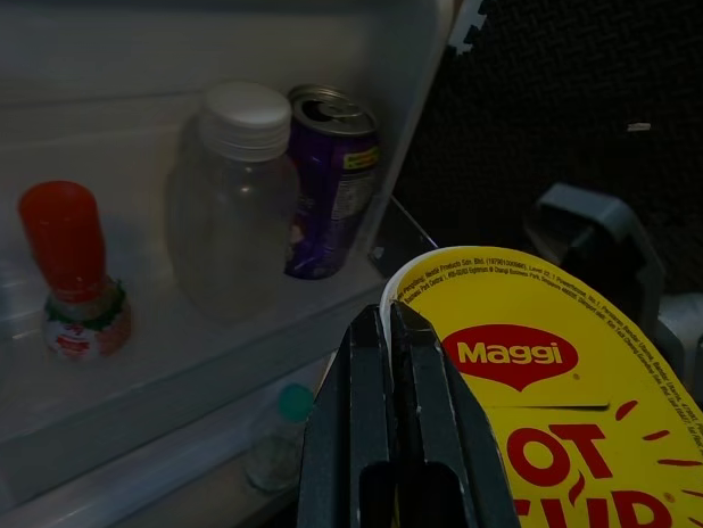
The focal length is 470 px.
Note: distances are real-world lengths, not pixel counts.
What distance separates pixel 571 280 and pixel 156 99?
0.689 ft

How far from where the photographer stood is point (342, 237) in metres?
0.320

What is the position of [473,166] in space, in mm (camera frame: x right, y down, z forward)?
(237, -188, 888)

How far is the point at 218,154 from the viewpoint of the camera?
242 millimetres

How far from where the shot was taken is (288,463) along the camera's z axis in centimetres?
50.4

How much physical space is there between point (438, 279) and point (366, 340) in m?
0.059

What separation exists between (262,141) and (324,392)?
18.0cm

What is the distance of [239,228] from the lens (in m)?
0.270

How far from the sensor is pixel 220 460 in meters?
0.550

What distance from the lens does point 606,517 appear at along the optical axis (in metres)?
0.111

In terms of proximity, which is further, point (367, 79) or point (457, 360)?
point (367, 79)

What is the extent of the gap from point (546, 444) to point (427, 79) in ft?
0.741

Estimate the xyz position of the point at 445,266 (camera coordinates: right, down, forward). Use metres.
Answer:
(0.029, 0.001, 0.142)

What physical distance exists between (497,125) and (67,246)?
78.9cm

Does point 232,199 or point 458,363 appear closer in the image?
point 458,363

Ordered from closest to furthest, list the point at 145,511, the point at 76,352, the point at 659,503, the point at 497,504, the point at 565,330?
the point at 497,504, the point at 659,503, the point at 565,330, the point at 76,352, the point at 145,511

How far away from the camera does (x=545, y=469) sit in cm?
11.8

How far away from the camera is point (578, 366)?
0.141 m

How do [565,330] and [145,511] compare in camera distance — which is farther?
[145,511]

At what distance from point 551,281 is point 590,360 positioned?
27mm

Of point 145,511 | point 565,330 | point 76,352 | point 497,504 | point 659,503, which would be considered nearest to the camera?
point 497,504

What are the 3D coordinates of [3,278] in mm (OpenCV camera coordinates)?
(-180, 7, 236)

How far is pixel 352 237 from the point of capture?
33.1 cm
